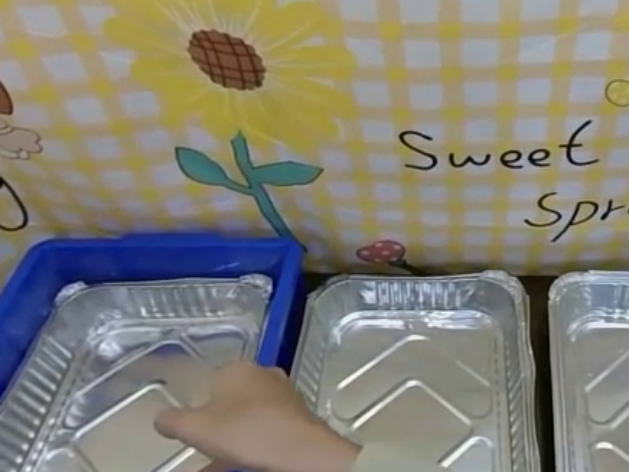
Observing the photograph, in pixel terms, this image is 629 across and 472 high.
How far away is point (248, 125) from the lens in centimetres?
59.1

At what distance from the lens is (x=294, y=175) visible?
2.063 feet

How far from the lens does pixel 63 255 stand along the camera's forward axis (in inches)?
28.92

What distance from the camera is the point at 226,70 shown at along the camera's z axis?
0.543 m

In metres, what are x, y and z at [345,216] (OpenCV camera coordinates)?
(0.030, -0.020, 0.661)

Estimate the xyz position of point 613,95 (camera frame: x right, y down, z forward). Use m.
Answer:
(0.218, -0.116, 0.484)

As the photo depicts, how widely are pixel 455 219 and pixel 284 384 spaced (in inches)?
10.76

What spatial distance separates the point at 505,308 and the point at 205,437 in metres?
0.345

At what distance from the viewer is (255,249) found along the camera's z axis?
0.686 m

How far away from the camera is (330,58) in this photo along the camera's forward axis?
498 mm

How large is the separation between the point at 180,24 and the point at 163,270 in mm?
322

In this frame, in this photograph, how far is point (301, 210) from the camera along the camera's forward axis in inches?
26.85

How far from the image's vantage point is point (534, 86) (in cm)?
48.9

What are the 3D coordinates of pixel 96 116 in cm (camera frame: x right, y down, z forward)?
(-16.7, -10.6, 61.4)

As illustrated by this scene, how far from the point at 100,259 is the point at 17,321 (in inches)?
3.79

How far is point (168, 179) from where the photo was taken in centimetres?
66.2
